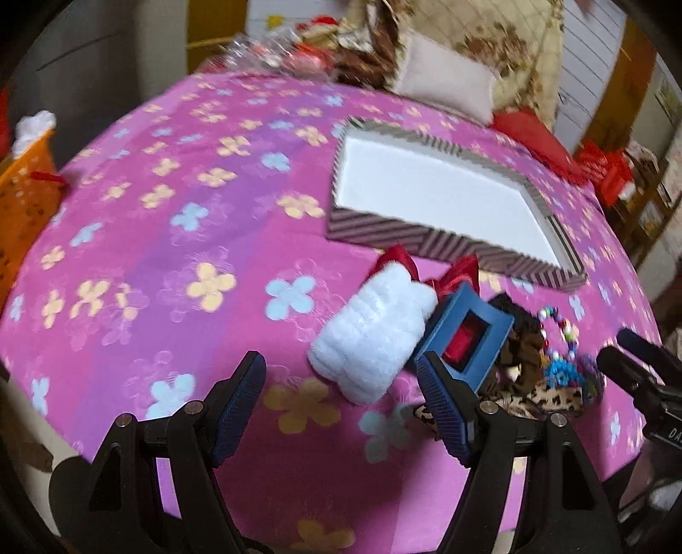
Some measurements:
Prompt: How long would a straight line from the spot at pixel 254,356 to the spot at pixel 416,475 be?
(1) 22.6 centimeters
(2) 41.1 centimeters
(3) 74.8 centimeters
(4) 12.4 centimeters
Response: (4) 12.4 centimeters

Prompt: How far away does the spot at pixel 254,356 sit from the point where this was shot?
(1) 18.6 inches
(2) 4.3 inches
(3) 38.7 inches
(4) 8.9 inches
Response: (2) 4.3 inches

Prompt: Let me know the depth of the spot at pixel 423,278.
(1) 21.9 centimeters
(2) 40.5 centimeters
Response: (1) 21.9 centimeters

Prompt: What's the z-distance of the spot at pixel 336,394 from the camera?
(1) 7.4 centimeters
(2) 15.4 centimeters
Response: (2) 15.4 centimeters

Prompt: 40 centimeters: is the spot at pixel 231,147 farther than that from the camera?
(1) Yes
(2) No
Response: (2) No

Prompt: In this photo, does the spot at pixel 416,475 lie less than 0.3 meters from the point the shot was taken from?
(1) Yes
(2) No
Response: (1) Yes

